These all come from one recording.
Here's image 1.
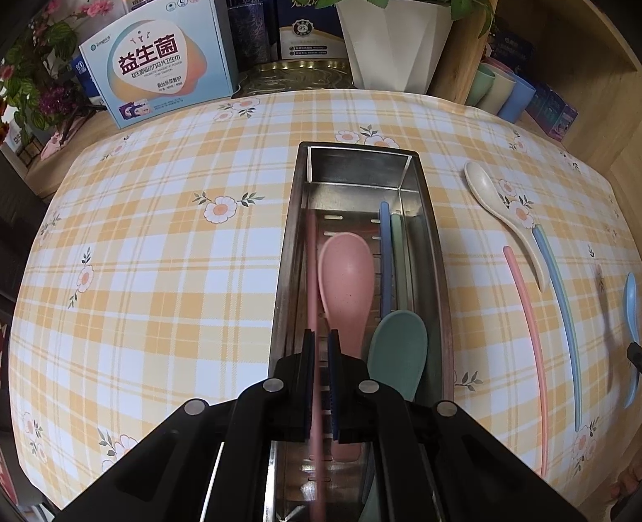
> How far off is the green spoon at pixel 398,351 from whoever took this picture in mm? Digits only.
132
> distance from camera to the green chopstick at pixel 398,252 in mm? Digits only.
186
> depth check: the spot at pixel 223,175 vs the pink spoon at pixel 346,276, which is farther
spot at pixel 223,175
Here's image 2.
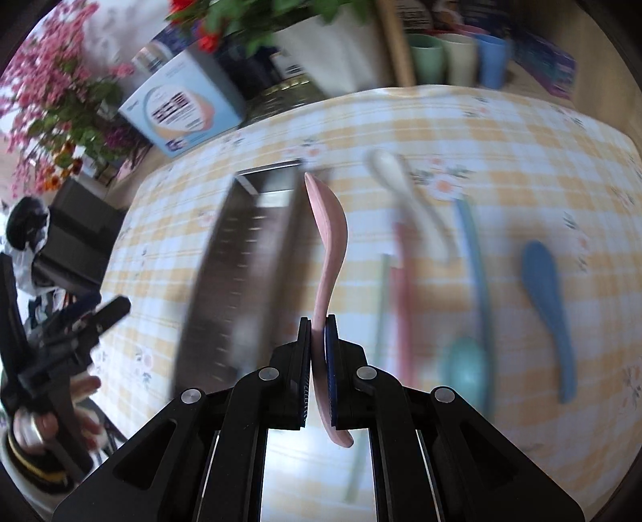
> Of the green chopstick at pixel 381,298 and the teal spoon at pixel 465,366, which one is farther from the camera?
green chopstick
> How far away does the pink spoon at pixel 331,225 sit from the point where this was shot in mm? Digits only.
128
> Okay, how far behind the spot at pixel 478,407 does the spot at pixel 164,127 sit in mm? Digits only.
329
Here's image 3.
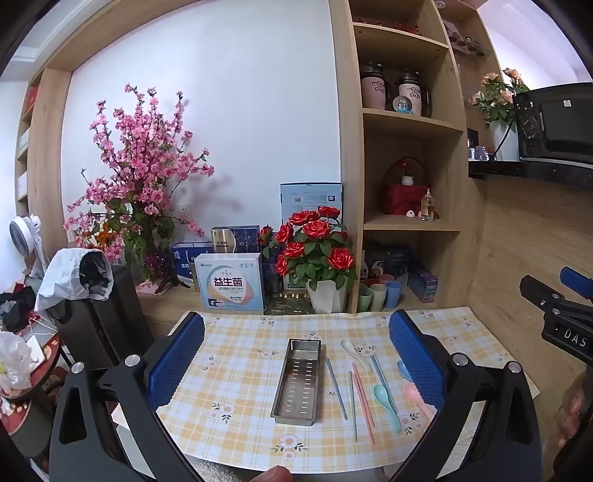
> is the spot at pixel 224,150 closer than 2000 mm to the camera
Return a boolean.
True
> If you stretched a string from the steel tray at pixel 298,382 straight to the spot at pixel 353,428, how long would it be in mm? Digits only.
201
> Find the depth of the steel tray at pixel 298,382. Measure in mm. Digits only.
531
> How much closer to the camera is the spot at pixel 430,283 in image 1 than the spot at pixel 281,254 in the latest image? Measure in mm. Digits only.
700
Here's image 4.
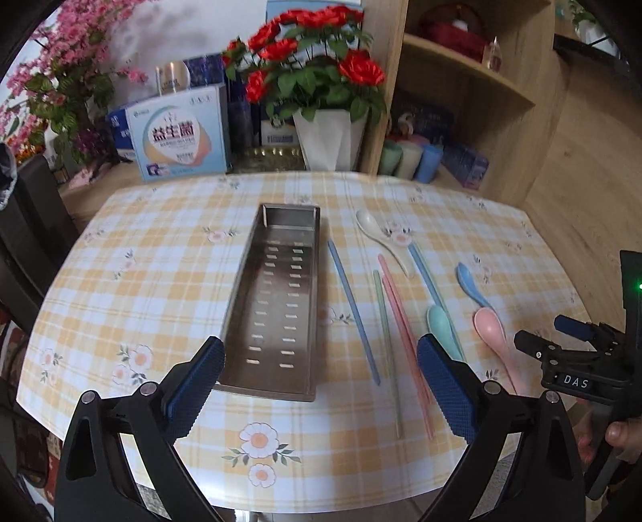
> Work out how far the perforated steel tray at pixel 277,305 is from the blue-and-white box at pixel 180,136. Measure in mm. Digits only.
510
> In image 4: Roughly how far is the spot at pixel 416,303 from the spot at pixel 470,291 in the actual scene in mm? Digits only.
100
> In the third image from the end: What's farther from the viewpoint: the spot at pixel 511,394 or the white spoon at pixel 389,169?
white spoon at pixel 389,169
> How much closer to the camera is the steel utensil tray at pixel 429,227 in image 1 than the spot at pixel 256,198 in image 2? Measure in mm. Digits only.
158
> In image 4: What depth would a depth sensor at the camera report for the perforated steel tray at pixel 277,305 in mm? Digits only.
305
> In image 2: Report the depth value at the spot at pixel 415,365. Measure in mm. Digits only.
175
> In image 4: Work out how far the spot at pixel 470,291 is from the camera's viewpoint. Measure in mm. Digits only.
333
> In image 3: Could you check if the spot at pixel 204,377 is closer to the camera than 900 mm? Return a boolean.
True
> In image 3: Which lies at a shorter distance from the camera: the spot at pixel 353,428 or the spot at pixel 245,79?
spot at pixel 353,428
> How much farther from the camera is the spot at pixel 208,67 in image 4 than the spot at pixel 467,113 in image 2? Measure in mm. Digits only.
192
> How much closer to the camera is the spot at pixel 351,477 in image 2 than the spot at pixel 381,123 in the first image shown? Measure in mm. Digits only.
121
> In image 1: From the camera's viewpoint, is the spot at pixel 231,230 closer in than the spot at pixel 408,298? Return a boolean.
False
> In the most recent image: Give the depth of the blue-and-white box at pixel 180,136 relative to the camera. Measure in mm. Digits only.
486
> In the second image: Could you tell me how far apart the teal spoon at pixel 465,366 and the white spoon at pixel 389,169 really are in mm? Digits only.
199
